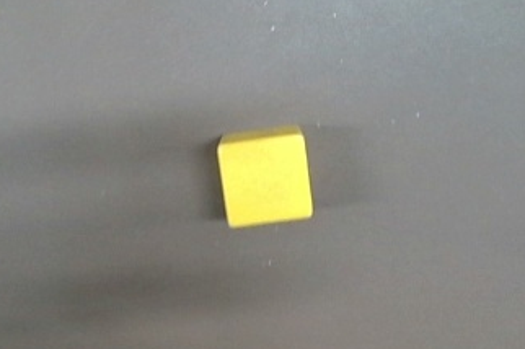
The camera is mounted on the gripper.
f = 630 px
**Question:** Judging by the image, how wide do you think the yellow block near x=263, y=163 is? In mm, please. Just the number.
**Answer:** 50

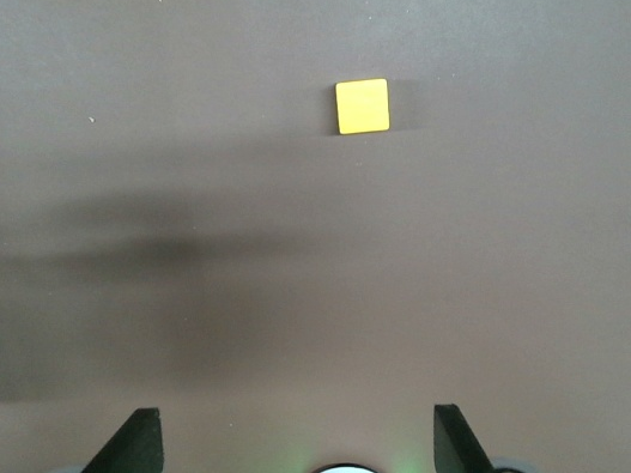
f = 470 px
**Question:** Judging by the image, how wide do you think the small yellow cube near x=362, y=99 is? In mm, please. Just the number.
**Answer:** 50

